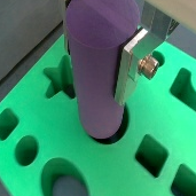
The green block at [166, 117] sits 202 millimetres from the camera.
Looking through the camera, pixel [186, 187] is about 195 millimetres away.
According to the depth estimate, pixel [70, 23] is 118 millimetres from the camera.
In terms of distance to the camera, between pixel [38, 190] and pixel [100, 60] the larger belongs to pixel [38, 190].
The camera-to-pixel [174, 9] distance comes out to 68 millimetres.
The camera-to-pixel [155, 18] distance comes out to 95 millimetres.
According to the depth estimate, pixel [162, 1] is 69 millimetres from the camera.
